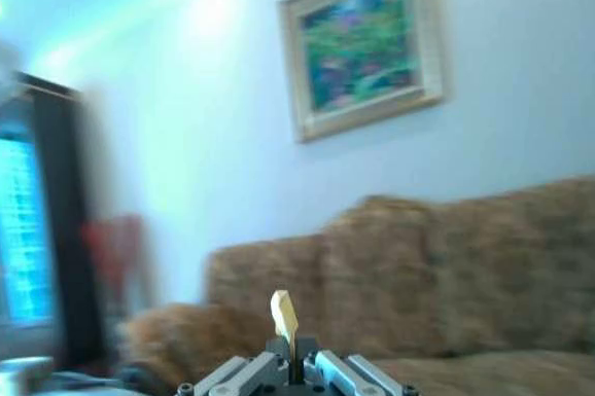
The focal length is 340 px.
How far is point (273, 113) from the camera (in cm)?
208.3
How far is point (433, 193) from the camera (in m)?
1.780
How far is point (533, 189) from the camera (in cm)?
140.6
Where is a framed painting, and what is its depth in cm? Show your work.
Location: (362, 42)
Endpoints: (287, 66), (439, 46)
Size in the image = √((439 − 287)² + (66 − 46)²) = 153 px
Actual size ≈ 82.5 cm
Distance from the camera = focal length × actual size ÷ size in the image = 340 × 82.5 ÷ 153 = 183.3 cm
